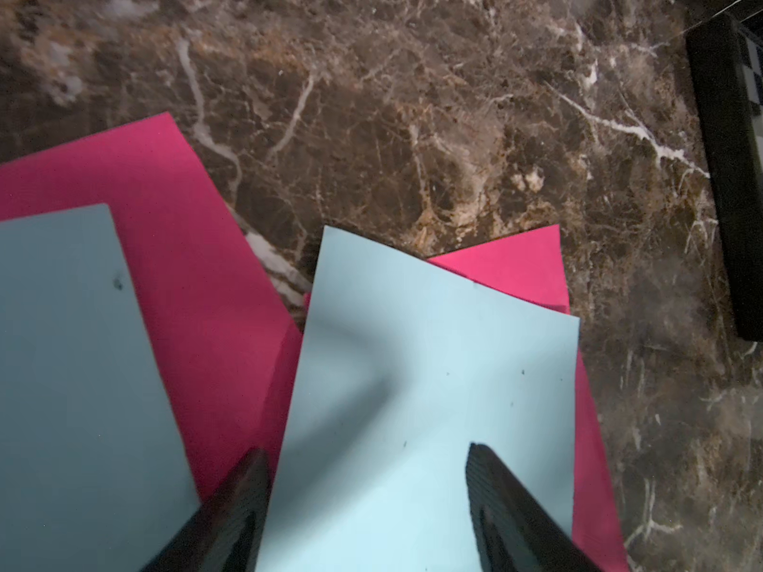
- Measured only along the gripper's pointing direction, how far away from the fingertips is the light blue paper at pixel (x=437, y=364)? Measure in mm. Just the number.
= 41
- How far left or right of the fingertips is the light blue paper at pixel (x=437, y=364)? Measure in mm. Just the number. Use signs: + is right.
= 30
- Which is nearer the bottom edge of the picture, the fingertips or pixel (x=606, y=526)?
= pixel (x=606, y=526)
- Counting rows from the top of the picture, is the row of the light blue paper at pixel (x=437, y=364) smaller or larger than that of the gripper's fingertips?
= smaller
